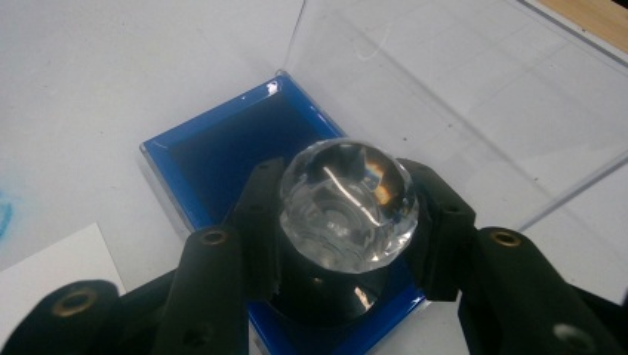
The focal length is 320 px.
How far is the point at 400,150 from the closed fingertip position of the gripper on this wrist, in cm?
8.1

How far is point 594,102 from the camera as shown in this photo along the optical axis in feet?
0.667

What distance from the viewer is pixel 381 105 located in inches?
7.64

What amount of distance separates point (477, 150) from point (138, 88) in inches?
7.94

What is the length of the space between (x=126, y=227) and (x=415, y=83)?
0.599 ft

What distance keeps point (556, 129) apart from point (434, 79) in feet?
0.254

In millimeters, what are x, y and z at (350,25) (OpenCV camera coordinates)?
(27, -109, 228)

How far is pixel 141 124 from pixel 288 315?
0.455 ft

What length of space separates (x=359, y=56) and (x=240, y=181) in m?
0.122

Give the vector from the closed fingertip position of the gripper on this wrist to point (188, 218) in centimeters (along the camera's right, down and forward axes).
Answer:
(-6.3, 0.9, 2.7)

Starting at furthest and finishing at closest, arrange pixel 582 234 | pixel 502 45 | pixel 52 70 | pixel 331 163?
pixel 502 45
pixel 52 70
pixel 582 234
pixel 331 163

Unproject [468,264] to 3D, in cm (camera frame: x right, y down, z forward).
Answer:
(3.7, 2.0, 7.6)

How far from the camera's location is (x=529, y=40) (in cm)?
23.1

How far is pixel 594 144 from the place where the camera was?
187mm

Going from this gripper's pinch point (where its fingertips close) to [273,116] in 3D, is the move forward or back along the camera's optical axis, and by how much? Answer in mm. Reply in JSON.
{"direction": "forward", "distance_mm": 55}

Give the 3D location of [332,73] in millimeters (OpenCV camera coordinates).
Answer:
(13, -67, 205)

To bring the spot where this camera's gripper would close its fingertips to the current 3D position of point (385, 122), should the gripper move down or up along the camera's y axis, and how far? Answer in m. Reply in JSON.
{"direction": "up", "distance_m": 0.041}

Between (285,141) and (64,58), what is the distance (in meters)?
0.158

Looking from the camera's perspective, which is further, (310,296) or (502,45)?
(502,45)

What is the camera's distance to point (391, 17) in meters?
0.235

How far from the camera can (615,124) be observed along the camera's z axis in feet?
0.640

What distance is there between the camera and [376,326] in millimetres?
118

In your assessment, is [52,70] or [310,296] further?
[52,70]

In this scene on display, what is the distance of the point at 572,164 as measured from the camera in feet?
0.589

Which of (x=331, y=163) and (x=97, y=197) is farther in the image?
(x=97, y=197)

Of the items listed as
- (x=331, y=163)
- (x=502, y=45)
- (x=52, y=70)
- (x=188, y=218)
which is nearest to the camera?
(x=331, y=163)

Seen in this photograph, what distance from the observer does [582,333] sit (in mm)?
48
